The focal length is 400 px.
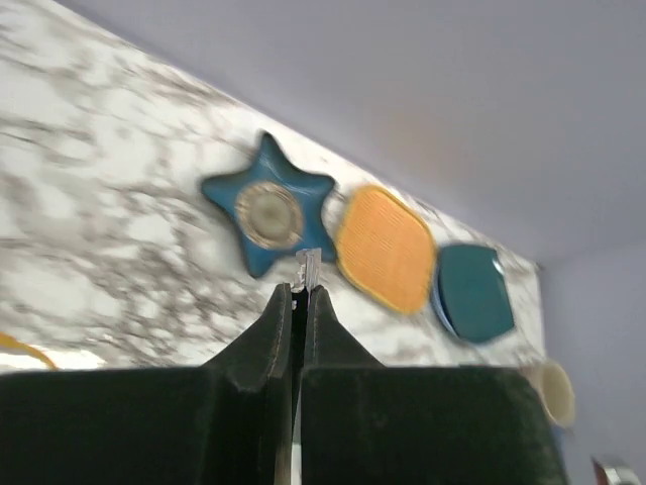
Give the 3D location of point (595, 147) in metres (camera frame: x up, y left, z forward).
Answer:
(0.153, -0.412, 0.597)

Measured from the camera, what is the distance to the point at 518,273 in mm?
905

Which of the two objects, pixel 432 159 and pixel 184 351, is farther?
pixel 432 159

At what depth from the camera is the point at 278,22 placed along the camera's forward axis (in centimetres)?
48.9

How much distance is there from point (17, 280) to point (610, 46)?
69.4 centimetres

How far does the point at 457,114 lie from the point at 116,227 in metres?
0.488

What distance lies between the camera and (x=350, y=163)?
71.1 cm

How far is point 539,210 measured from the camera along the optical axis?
0.772 metres

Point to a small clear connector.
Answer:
(308, 266)

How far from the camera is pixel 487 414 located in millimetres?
31

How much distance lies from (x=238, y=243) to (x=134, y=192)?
0.470 ft

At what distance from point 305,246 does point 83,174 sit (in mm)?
294

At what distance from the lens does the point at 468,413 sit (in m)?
0.031

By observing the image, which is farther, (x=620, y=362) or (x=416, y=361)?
(x=620, y=362)

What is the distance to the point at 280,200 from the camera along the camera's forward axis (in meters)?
0.587

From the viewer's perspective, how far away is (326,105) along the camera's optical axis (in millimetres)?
604

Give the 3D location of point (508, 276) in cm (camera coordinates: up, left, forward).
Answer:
(-6.5, -40.9, 88.1)

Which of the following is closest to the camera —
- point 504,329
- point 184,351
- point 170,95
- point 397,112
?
point 184,351
